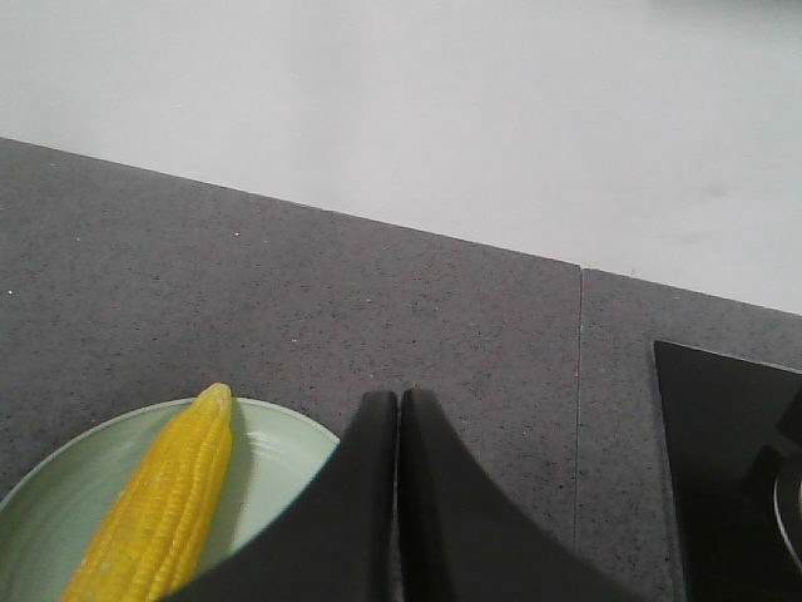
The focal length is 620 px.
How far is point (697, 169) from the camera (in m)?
0.538
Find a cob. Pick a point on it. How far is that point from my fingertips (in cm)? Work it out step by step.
Where the fingertips would meet: pixel (399, 436), depth ≈ 12.0 cm
Cob: pixel (145, 546), depth ≈ 27.6 cm
Ahead = object depth - fingertip depth = 27.6 - 12.0 = 15.6 cm
Right of the fingertips ≈ -11.1 cm
Down from the fingertips ≈ 8.6 cm
Distance = √(ahead² + right² + down²) = √(15.6² + (-11.1)² + 8.6²) = 21.0 cm
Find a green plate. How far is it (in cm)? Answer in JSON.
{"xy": [52, 514], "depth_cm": 31.4}
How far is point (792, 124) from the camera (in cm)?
50.0
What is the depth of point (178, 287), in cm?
51.7
